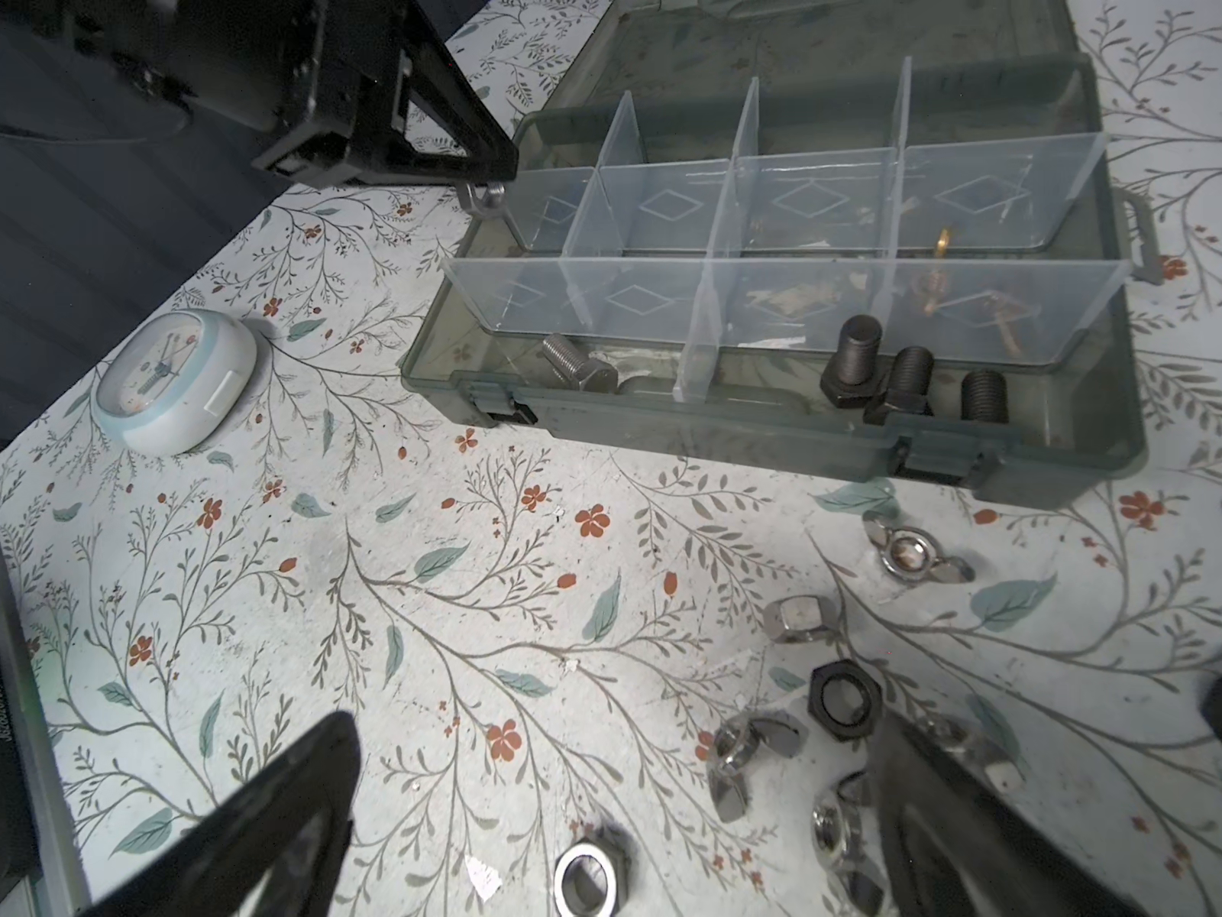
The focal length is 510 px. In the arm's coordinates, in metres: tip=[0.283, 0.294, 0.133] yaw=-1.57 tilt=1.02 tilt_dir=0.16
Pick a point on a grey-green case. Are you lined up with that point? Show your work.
Grey-green case: at (700, 433)
Going straight down, the gripper lands at: (700, 763)
Error right in the image: about 0.013 m
Error up in the image: about 0.116 m
Image right, in the arm's axes = (cos(yaw), sin(yaw)) = (cos(-1.57), sin(-1.57)) = (0.001, -1.000)
Image up, in the arm's axes = (-sin(yaw), cos(yaw)) = (1.000, 0.001)
Move = error right * image right + error up * image up = 0.013 * (0.001, -1.000) + 0.116 * (1.000, 0.001) = (0.116, -0.013) m
New position = tip + move = (0.283, 0.294) + (0.116, -0.013) = (0.399, 0.281) m
Distance to move = sqrt(0.116^2 + (-0.013)^2) = 0.117 m
Lined up (within 0.02 m)? 0.117 >= 0.02, so no
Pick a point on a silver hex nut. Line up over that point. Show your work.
Silver hex nut: at (586, 876)
Going straight down, the gripper lands at: (700, 763)
Error right in the image: about -0.045 m
Error up in the image: about -0.034 m
Image right, in the arm's axes = (cos(yaw), sin(yaw)) = (cos(-1.57), sin(-1.57)) = (0.001, -1.000)
Image up, in the arm's axes = (-sin(yaw), cos(yaw)) = (1.000, 0.001)
Move = error right * image right + error up * image up = -0.045 * (0.001, -1.000) + (-0.034) * (1.000, 0.001) = (-0.034, 0.045) m
New position = tip + move = (0.283, 0.294) + (-0.034, 0.045) = (0.249, 0.339) m
Distance to move = sqrt((-0.034)^2 + 0.045^2) = 0.056 m
Already lined up (within 0.02 m)? 0.056 >= 0.02, so no
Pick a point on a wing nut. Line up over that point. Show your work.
Wing nut: at (910, 552)
Going straight down, the gripper lands at: (700, 763)
Error right in the image: about 0.090 m
Error up in the image: about 0.069 m
Image right, in the arm's axes = (cos(yaw), sin(yaw)) = (cos(-1.57), sin(-1.57)) = (0.001, -1.000)
Image up, in the arm's axes = (-sin(yaw), cos(yaw)) = (1.000, 0.001)
Move = error right * image right + error up * image up = 0.090 * (0.001, -1.000) + 0.069 * (1.000, 0.001) = (0.069, -0.090) m
New position = tip + move = (0.283, 0.294) + (0.069, -0.090) = (0.352, 0.204) m
Distance to move = sqrt(0.069^2 + (-0.090)^2) = 0.113 m
Already lined up (within 0.02 m)? 0.113 >= 0.02, so no
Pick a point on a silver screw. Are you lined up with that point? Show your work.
Silver screw: at (574, 364)
Going straight down, the gripper lands at: (700, 763)
Error right in the image: about -0.050 m
Error up in the image: about 0.169 m
Image right, in the arm's axes = (cos(yaw), sin(yaw)) = (cos(-1.57), sin(-1.57)) = (0.001, -1.000)
Image up, in the arm's axes = (-sin(yaw), cos(yaw)) = (1.000, 0.001)
Move = error right * image right + error up * image up = -0.050 * (0.001, -1.000) + 0.169 * (1.000, 0.001) = (0.169, 0.050) m
New position = tip + move = (0.283, 0.294) + (0.169, 0.050) = (0.452, 0.344) m
Distance to move = sqrt(0.169^2 + 0.050^2) = 0.176 m
Lined up (within 0.02 m)? 0.176 >= 0.02, so no
